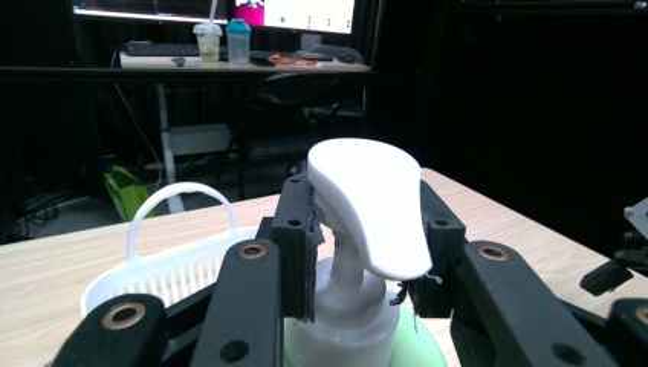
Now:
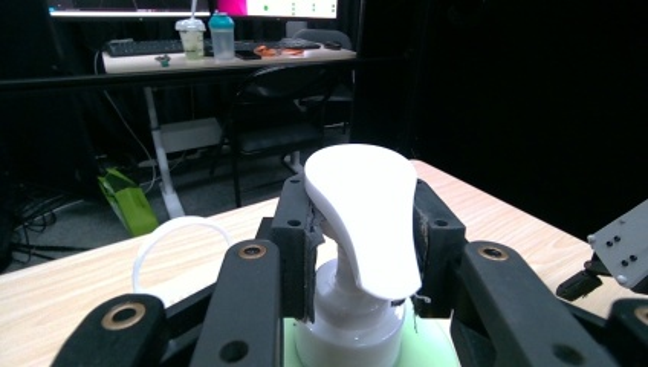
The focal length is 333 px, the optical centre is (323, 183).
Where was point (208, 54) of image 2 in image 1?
[223, 58]
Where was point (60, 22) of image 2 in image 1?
[82, 20]
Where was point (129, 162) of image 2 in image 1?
[136, 162]
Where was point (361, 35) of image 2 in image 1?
[376, 49]
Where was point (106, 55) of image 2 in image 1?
[123, 54]
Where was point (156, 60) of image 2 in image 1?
[172, 61]
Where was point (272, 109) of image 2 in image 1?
[282, 117]
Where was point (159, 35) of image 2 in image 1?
[177, 40]
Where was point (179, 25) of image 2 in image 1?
[197, 28]
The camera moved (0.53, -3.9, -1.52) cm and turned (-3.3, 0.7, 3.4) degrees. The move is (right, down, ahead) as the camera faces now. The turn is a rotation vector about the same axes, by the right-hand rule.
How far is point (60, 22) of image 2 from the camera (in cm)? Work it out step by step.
Match in image 1: (82, 20)
Lens distortion: small
With the camera's turn undone = (82, 20) rotated by (3.3, -0.7, -3.4) degrees = (58, 9)
Parallax in y = 9 - 22 = -13 px
Pixels from centre = 9 - 183 = -174 px
Depth = (focal length * move down - pixels from centre * move ahead) / parallax = (333 * (-3.9) - (-174) * (-1.52)) / (-13) = (-1298.7 - 264.48) / (-13) = -1563.18 / (-13) = 120.2 cm
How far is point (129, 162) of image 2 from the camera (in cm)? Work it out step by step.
Match in image 1: (136, 162)
Lens distortion: small
With the camera's turn undone = (136, 162) rotated by (3.3, -0.7, -3.4) degrees = (128, 154)
Parallax in y = 154 - 162 = -8 px, too small to triangulate
Estimated depth ~ 197.3 cm
